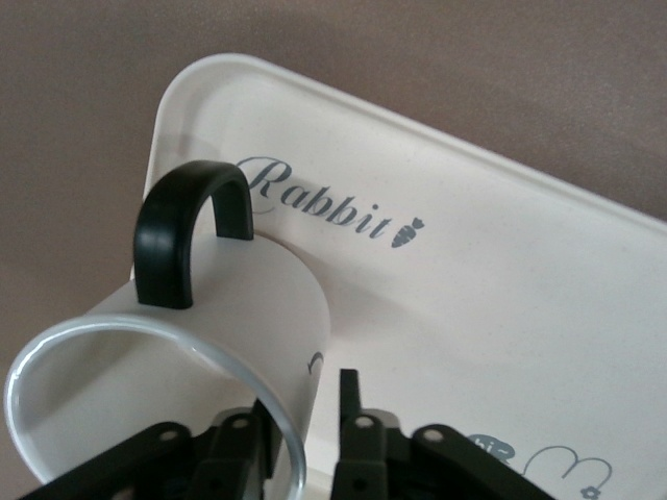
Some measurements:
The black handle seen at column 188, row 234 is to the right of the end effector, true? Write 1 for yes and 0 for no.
0
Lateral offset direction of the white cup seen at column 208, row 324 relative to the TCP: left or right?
left
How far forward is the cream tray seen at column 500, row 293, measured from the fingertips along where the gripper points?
2.0 cm
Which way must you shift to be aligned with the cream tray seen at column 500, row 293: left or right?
right
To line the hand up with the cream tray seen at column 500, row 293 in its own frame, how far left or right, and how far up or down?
right 8.3 cm, up 4.3 cm
